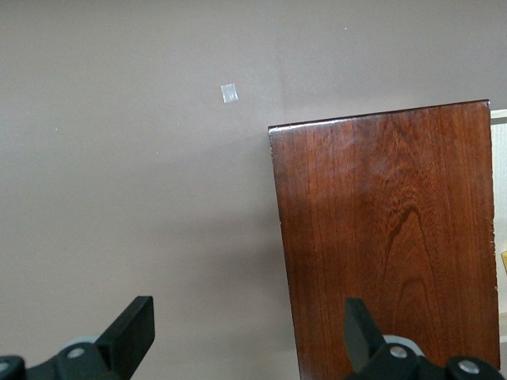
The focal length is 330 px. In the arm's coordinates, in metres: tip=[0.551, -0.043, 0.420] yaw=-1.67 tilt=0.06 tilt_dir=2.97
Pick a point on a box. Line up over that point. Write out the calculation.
Box: at (384, 229)
Spot straight below the gripper: (265, 182)
Error right in the picture ≈ 0.144 m
Error up in the picture ≈ -0.028 m
Picture right, in the arm's axes = (cos(yaw), sin(yaw)) = (cos(-1.67), sin(-1.67)) = (-0.099, -0.995)
Picture up, in the arm's axes = (-sin(yaw), cos(yaw)) = (0.995, -0.099)
Move = error right · picture right + error up · picture up = 0.144 · (-0.099, -0.995) + (-0.028) · (0.995, -0.099) = (-0.042, -0.141) m
Target = tip + move = (0.551, -0.043) + (-0.042, -0.141) = (0.509, -0.184) m
Length of the move = √((-0.042)² + (-0.141)²) = 0.147 m
Lined up already (within 0.02 m)? 0.147 ≥ 0.02, so no
